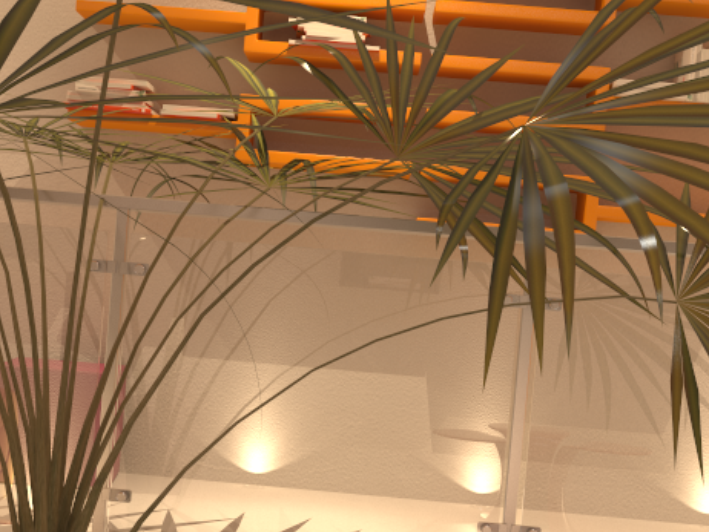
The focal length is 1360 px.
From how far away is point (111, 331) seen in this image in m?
3.31

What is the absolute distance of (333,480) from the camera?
3.28 meters

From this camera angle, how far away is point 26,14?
1243 millimetres

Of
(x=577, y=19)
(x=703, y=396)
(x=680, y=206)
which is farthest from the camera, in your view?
(x=577, y=19)

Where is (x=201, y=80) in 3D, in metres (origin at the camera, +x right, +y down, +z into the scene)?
(-0.53, -0.64, 4.72)

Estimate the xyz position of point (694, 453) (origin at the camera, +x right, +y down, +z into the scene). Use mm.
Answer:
(815, 450, 3274)

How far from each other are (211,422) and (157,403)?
0.14m

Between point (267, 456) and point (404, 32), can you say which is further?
point (404, 32)

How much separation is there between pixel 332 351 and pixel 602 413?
26.2 inches

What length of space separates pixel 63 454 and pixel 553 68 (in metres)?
2.35

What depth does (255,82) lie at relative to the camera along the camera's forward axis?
3723 millimetres

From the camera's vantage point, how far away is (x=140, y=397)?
10.8 ft

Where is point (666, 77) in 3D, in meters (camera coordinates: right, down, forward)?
(0.44, -0.27, 1.96)

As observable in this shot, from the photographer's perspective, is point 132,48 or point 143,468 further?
point 132,48

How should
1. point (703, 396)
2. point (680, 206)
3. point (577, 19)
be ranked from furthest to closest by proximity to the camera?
1. point (577, 19)
2. point (703, 396)
3. point (680, 206)

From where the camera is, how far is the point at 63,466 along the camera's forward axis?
278 cm

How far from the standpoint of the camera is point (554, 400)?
129 inches

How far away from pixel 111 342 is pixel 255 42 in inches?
60.4

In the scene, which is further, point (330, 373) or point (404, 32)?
point (404, 32)

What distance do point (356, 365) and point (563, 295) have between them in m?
1.72

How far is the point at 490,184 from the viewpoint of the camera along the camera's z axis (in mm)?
1874

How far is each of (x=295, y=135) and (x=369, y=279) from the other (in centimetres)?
153

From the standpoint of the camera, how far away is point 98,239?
3291 mm
